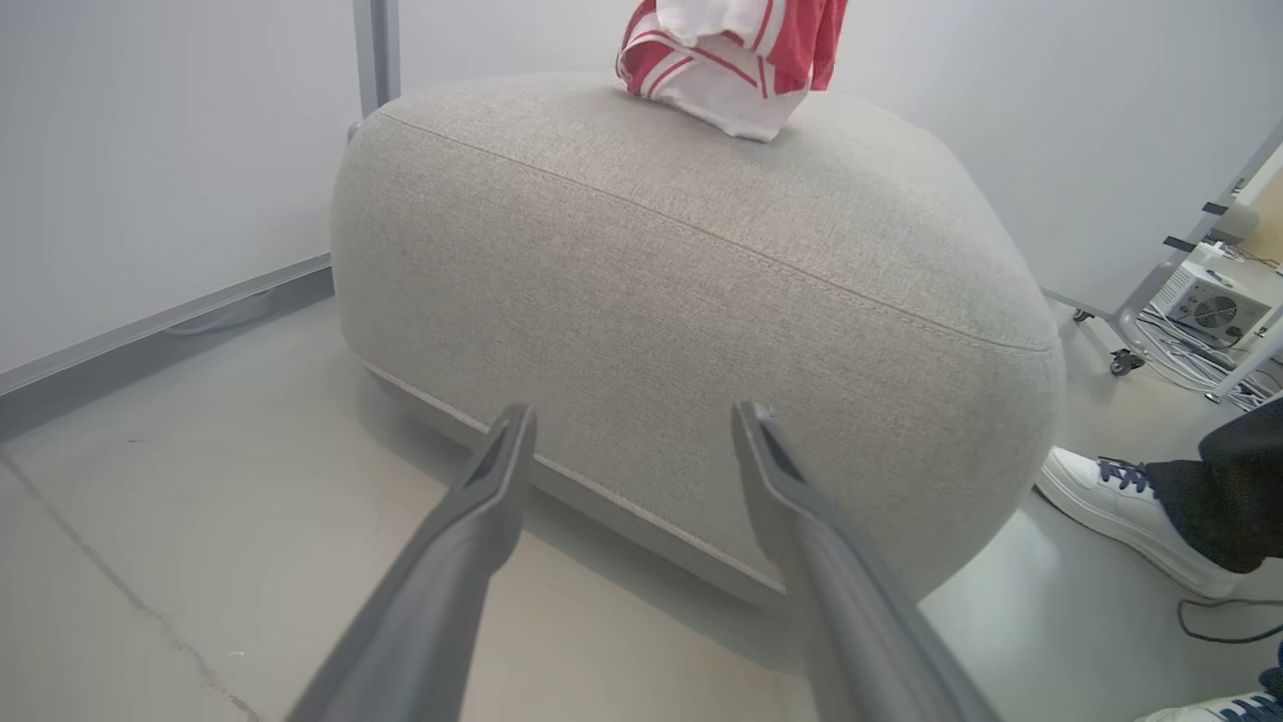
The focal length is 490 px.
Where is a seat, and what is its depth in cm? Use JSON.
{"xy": [703, 280], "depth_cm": 28.5}
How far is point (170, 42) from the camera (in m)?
0.418
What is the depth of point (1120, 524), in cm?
62.5
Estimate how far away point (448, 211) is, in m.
0.334
